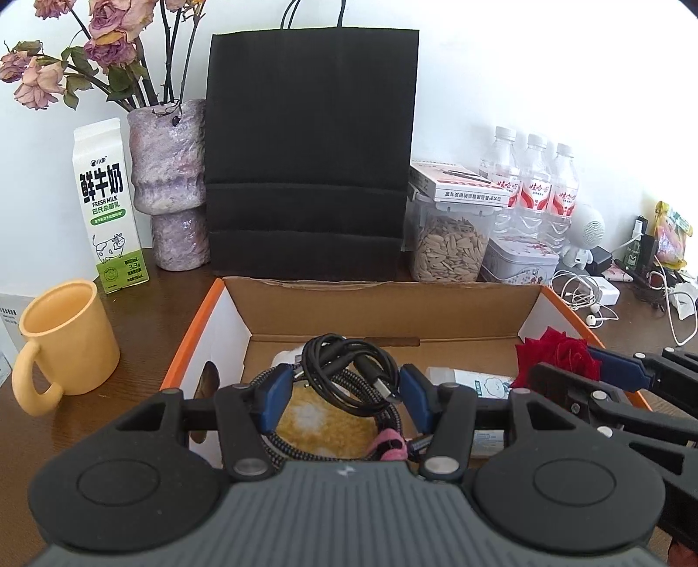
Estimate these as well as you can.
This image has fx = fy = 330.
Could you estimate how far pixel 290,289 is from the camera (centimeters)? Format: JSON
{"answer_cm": 28.5}
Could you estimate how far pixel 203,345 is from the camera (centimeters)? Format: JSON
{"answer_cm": 21.6}
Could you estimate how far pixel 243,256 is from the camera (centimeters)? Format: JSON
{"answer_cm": 41.8}
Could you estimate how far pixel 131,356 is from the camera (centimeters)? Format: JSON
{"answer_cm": 27.6}
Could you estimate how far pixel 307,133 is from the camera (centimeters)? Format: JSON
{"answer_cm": 34.5}
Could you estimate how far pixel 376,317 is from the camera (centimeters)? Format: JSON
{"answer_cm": 30.5}
